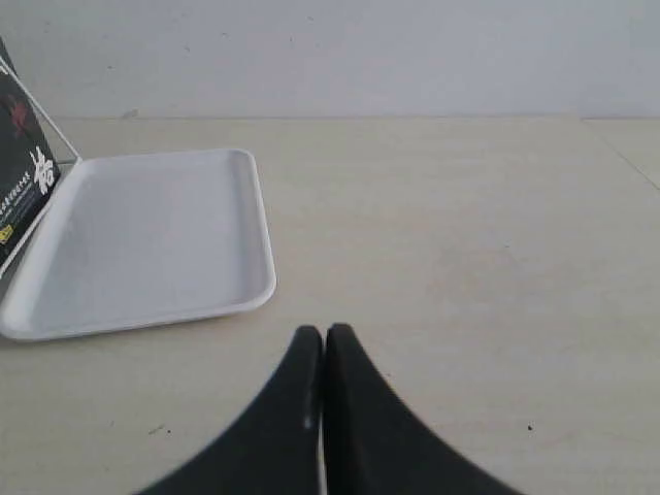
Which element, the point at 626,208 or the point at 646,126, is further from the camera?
the point at 646,126

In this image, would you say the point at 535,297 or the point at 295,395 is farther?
the point at 535,297

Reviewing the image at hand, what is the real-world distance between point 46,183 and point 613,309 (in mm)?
507

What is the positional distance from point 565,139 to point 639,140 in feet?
0.295

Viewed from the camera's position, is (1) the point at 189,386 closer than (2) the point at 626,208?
Yes

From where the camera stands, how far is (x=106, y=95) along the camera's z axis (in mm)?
648

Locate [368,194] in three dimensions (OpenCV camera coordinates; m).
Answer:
(0.041, -0.033, 0.516)

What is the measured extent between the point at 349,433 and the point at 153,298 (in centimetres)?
33.8

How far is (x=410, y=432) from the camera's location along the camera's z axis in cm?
7.5

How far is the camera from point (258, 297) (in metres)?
0.378

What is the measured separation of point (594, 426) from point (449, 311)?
115 millimetres

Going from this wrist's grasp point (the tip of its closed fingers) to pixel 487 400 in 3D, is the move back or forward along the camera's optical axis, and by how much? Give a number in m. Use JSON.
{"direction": "forward", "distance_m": 0.195}

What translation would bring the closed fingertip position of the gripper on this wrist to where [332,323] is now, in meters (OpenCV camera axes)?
(0.004, 0.038, 0.248)

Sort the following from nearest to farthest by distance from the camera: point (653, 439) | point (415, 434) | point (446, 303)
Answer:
point (415, 434)
point (653, 439)
point (446, 303)

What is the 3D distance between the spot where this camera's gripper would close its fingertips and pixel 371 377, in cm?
3.0

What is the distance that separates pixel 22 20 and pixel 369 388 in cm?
67.2

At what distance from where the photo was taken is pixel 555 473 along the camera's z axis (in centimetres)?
27.8

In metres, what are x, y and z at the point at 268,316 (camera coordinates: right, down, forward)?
(-0.044, 0.065, 0.374)

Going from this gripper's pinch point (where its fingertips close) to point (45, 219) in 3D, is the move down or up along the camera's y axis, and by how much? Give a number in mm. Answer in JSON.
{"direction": "up", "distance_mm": 39}

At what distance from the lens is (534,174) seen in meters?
0.552

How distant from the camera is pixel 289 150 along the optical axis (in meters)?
0.597

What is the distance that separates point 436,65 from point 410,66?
3.2cm

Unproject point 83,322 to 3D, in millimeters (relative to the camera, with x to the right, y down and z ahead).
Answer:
(-174, 67, 363)

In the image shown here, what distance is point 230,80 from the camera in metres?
0.640

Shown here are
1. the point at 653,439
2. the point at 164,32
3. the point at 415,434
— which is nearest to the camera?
the point at 415,434

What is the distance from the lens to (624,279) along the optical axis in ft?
1.349

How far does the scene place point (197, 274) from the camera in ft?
1.341
